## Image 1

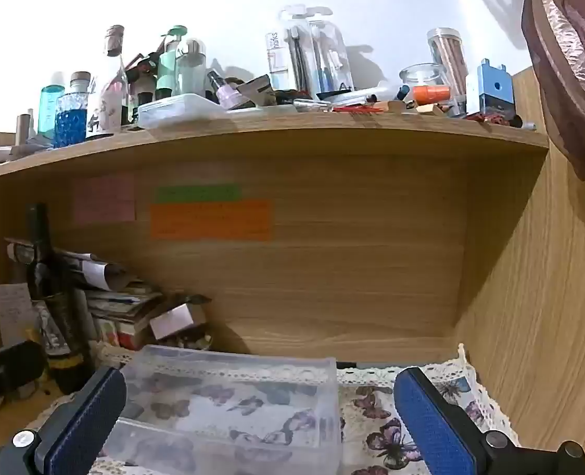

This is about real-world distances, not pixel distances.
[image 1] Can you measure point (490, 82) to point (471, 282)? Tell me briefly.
I'd say 294 mm.
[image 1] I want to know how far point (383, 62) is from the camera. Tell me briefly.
The depth is 470 mm.
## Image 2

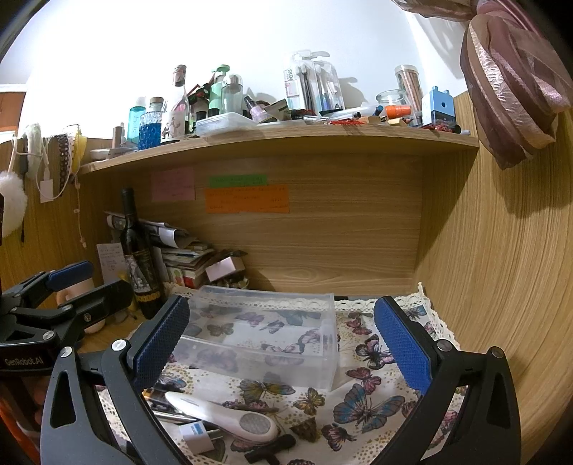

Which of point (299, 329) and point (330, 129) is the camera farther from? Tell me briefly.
point (299, 329)
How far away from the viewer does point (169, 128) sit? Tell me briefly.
305 mm from the camera.
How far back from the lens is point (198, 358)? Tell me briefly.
282 mm.
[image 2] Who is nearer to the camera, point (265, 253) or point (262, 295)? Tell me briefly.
Point (262, 295) is nearer.
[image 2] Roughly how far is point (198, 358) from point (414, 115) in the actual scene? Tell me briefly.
I'd say 494 mm.
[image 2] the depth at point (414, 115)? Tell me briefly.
The camera is 253 mm from point (414, 115).
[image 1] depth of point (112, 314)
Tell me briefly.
Roughly 418 mm.
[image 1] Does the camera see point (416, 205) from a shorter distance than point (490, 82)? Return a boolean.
False
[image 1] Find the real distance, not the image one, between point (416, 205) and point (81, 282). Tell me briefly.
About 535 mm, straight-line.
